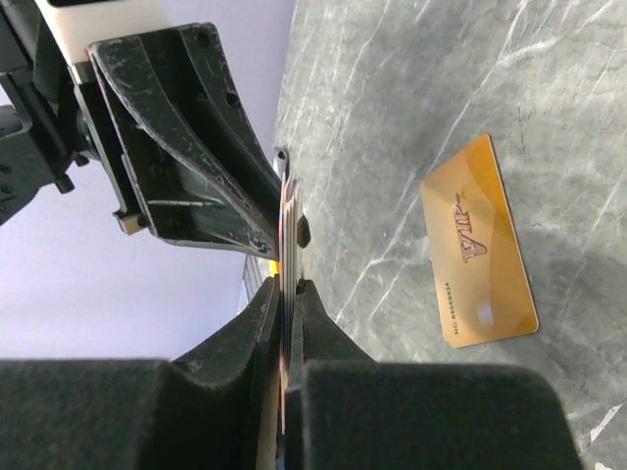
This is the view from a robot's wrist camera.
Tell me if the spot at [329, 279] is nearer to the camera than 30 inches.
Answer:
yes
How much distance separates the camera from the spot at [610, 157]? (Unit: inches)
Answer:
The depth is 5.3 inches.
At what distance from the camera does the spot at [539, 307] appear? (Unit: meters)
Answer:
Estimated at 0.158 meters.
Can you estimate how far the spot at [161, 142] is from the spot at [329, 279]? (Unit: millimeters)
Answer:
It comes to 205 millimeters.
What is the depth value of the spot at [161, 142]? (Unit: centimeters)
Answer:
19.2 centimeters.
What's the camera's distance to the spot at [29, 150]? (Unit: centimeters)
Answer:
Approximately 25.7 centimeters.
